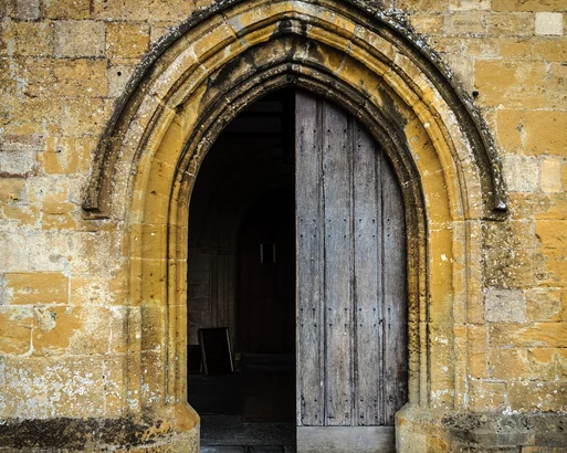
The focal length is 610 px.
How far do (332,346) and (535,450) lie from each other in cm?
143

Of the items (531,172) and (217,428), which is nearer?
(531,172)

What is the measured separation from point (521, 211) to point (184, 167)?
7.22 ft

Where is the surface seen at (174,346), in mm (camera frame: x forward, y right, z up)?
(3978, -716, -785)

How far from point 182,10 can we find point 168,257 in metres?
1.59

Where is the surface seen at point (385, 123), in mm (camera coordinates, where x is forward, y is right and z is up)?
(4155, 695, 706)

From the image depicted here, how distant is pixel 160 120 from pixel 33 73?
0.85 meters

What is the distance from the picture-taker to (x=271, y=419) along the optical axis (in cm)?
540

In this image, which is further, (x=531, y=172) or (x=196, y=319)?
(x=196, y=319)

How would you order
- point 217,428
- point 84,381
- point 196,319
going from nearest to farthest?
point 84,381, point 217,428, point 196,319

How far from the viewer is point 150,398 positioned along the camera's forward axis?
12.6 ft

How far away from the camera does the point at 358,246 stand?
14.0 ft

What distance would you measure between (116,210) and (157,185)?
31 centimetres

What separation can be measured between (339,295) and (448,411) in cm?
104

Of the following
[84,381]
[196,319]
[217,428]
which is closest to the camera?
[84,381]

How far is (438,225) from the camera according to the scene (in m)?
3.96

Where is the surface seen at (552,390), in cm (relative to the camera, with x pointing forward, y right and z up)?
(375, 168, -103)

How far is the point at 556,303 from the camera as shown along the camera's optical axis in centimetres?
379

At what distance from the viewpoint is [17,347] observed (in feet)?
12.3

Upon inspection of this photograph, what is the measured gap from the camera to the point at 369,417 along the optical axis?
418 cm

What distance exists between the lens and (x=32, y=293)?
3.79 meters

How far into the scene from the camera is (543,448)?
368 cm

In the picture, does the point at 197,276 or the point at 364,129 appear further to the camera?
the point at 197,276
